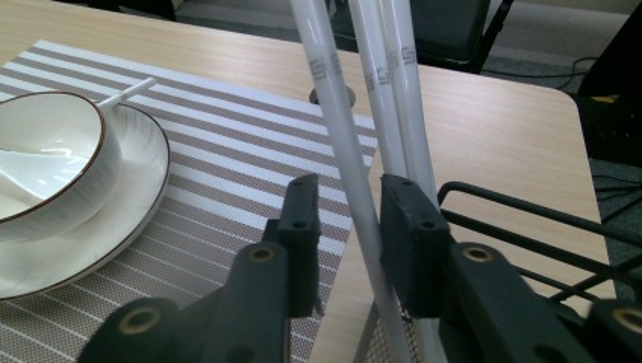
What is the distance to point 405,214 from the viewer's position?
7.8 centimetres

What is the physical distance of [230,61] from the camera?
0.390 meters

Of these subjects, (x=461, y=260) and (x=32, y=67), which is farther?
(x=32, y=67)

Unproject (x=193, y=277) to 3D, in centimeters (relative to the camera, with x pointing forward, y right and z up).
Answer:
(24.3, -9.4, -7.2)

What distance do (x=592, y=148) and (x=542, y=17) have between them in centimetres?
63.4

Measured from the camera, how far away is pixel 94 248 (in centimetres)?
24.7

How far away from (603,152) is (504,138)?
1.182 metres

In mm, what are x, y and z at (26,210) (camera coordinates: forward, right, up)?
(192, -173, -18)

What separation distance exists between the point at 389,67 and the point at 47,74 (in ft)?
1.498

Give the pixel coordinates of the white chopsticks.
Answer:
(341,136)

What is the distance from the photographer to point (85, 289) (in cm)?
23.9

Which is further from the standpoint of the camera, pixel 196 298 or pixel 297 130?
pixel 297 130

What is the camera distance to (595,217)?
0.876 ft

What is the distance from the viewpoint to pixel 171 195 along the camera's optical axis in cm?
28.4

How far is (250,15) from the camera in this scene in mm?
1658

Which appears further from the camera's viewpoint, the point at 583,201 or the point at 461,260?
the point at 583,201

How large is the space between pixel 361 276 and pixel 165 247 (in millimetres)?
153

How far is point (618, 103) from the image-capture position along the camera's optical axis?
110.5 cm
